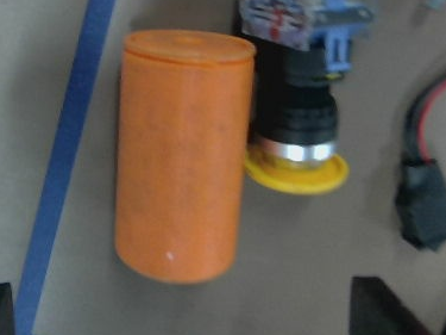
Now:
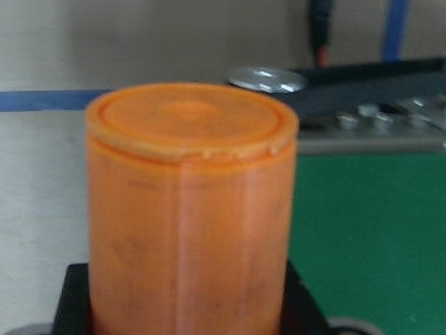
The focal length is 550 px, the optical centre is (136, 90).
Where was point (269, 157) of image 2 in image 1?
moved
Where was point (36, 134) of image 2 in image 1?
out of view
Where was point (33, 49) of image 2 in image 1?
[176, 321]
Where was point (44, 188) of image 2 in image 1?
out of view
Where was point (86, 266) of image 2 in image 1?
on the gripper
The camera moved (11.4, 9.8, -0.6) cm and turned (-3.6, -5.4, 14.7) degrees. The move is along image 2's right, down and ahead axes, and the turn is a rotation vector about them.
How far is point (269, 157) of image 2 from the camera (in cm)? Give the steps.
Same point in image 1: it moved, so can't triangulate
Depth by eye ~ 11.4 cm
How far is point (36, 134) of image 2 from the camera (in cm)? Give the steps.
Same point in image 1: out of view, so can't triangulate
Depth by eye ~ 27.1 cm
